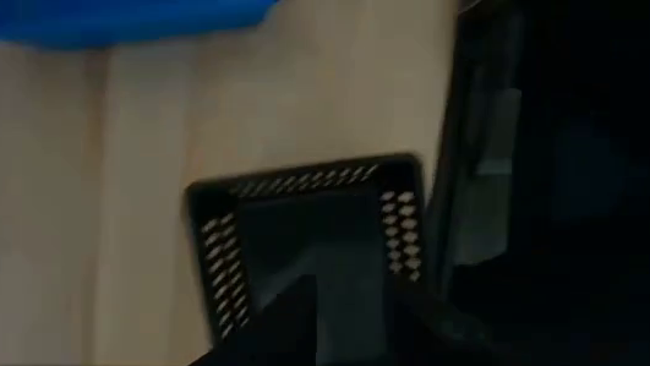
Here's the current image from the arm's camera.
Q: Estimate the distance between the fingertips and the blue basket seen at (53, 23). Measure in cm.
A: 17.7
Q: Estimate the distance between the fingertips and the black basket seen at (322, 219). Measure in cm.
A: 14.0
